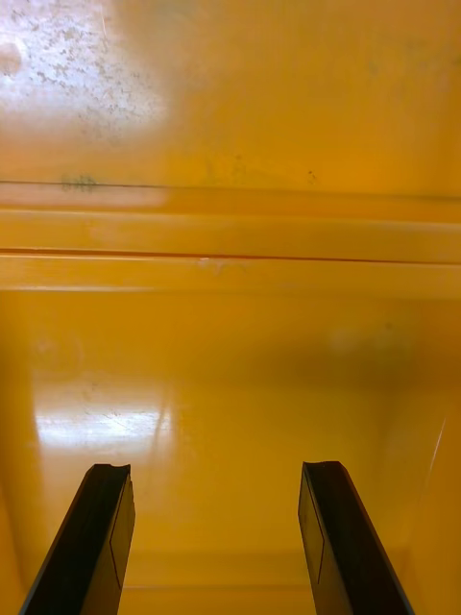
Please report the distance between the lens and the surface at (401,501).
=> ~10.8 in
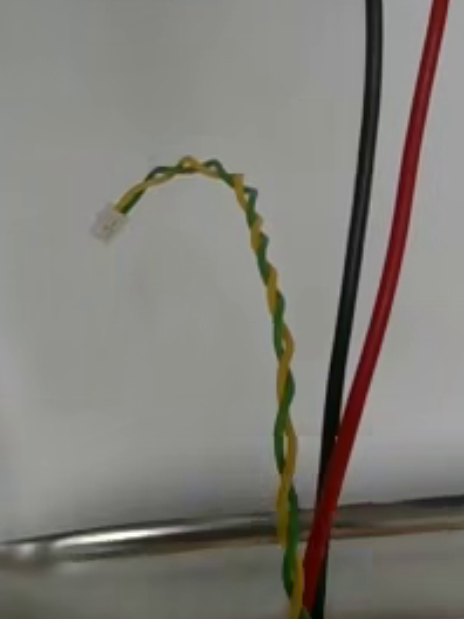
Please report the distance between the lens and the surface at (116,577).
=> ~8.5 in
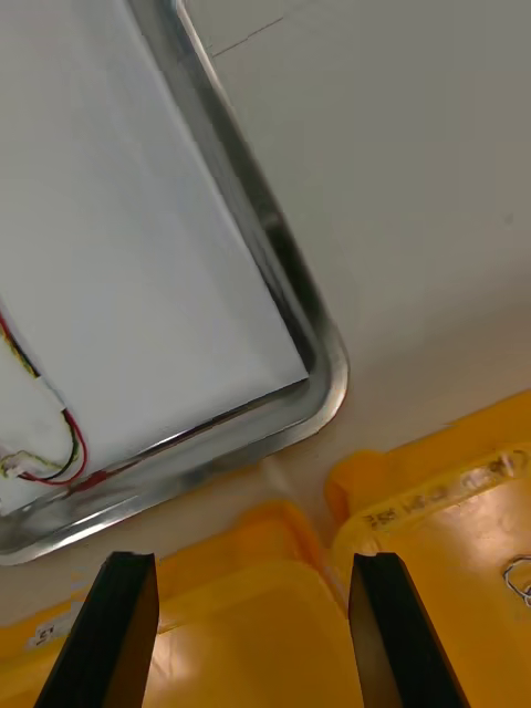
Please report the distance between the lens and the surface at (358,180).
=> ~9.0 in
